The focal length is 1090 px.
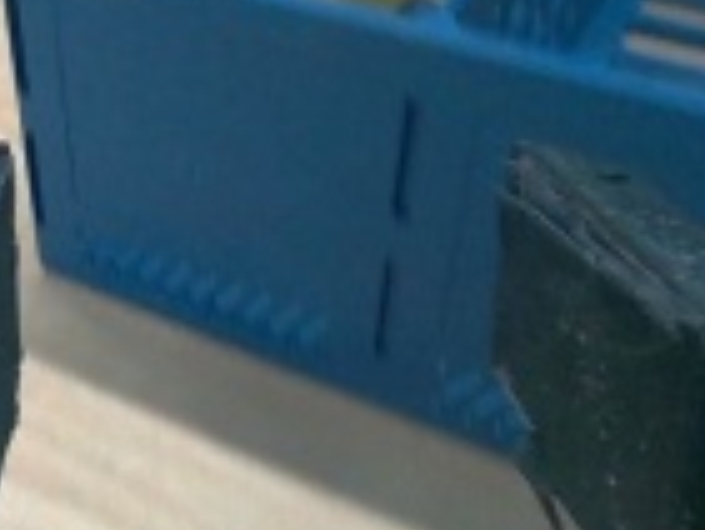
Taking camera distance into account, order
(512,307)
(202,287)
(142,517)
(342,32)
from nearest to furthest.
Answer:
(512,307) → (342,32) → (142,517) → (202,287)

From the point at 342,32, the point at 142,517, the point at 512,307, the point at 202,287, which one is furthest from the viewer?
the point at 202,287

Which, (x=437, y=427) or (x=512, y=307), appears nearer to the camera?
(x=512, y=307)

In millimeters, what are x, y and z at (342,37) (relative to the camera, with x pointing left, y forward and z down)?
(2, 178, -37)

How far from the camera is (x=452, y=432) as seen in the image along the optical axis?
0.740ft

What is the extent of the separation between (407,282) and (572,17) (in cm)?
13.9

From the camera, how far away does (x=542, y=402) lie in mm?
98

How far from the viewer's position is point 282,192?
20.5 cm

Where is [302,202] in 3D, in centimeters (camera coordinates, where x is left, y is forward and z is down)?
(1.0, 20.4, -1.2)

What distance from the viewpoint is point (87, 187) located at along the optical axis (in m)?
0.228

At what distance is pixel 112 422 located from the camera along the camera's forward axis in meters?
0.221

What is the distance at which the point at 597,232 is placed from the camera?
3.57 inches

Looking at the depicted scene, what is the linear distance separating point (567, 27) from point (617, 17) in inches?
1.95

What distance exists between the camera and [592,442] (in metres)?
0.091

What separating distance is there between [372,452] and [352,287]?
34 mm

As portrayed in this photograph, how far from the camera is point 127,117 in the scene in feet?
0.687

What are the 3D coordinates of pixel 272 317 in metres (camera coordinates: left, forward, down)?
(0.017, 0.227, 0.011)

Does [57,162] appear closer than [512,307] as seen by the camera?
No

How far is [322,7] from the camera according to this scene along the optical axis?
177 mm

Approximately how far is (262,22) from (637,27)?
0.200 m

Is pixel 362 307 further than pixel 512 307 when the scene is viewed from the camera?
Yes
